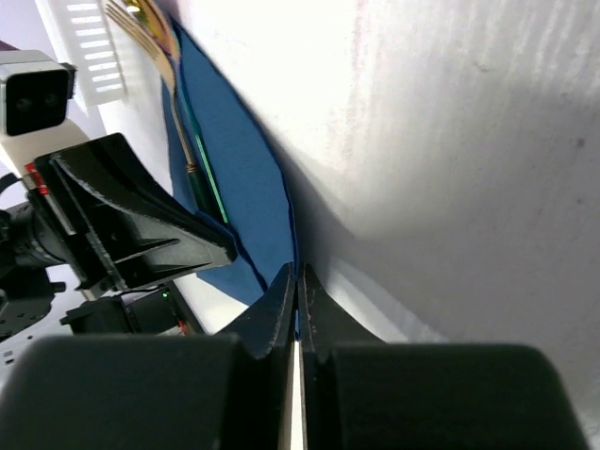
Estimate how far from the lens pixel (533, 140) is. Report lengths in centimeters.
Around 8.3 cm.
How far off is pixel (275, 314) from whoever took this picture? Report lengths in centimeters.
Maybe 9.1 cm.
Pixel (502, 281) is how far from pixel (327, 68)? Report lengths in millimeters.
About 88 mm, straight-line.
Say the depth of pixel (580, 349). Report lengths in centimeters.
About 9.0 cm.
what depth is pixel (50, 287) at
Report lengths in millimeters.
Estimated at 309 mm.
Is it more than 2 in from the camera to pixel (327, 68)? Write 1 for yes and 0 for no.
1
